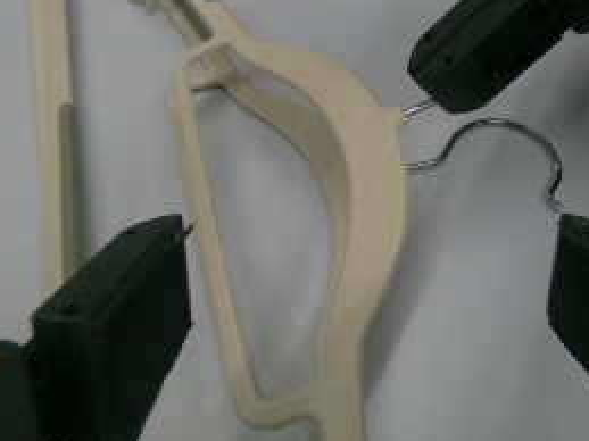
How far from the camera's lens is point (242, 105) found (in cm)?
22.3

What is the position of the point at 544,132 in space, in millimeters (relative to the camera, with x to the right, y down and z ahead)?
(110, -38, 210)

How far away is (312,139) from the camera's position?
8.18 inches

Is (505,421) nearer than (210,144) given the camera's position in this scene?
Yes

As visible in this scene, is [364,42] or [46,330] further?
[364,42]

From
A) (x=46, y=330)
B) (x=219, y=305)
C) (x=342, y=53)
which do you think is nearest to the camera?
(x=46, y=330)

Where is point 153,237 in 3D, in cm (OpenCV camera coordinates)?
(-2.4, 0.3, 8.7)

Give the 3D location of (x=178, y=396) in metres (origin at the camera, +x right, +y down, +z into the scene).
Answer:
(-0.036, 0.055, 0.157)

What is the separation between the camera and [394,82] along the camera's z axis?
0.754ft

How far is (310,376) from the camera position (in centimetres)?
15.9

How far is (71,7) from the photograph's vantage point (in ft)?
0.87

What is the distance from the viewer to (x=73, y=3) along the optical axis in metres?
0.27

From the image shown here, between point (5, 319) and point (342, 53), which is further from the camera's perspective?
point (342, 53)

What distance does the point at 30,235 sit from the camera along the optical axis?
190 mm

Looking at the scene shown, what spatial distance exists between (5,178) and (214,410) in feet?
0.43

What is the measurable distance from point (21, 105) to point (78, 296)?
0.628 feet

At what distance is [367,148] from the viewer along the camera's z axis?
0.16 meters

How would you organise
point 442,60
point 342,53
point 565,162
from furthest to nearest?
point 342,53
point 565,162
point 442,60

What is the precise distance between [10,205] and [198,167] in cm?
7.4

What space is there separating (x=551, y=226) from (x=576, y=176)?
0.096ft

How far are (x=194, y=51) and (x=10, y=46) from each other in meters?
0.09

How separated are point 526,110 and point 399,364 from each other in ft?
0.44

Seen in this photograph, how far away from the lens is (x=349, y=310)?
16.0 centimetres
